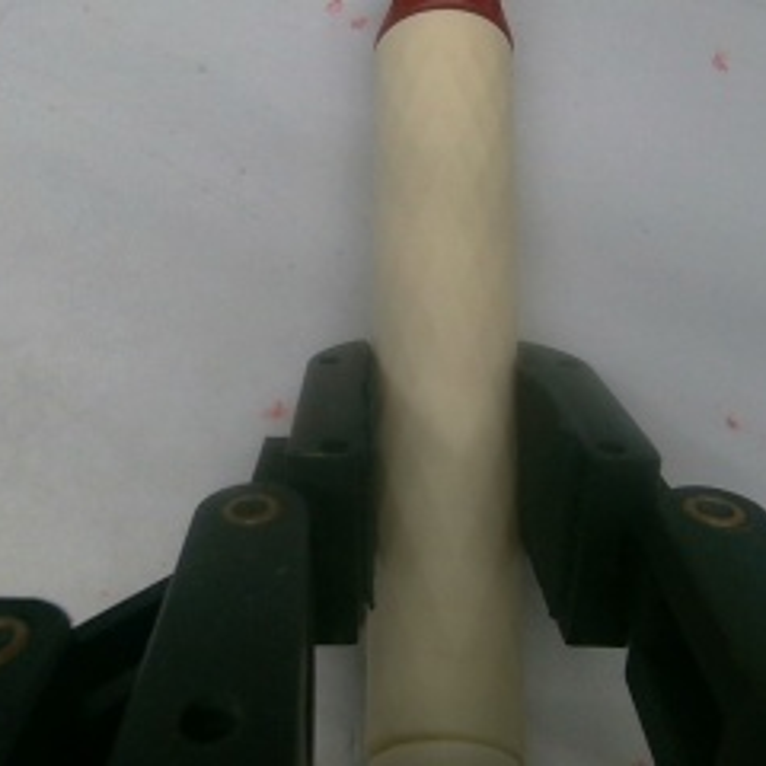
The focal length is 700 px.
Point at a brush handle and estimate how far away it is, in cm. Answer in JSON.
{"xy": [442, 240], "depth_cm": 9.3}
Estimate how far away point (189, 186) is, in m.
0.13
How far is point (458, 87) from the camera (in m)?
0.10
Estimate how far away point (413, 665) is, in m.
0.08
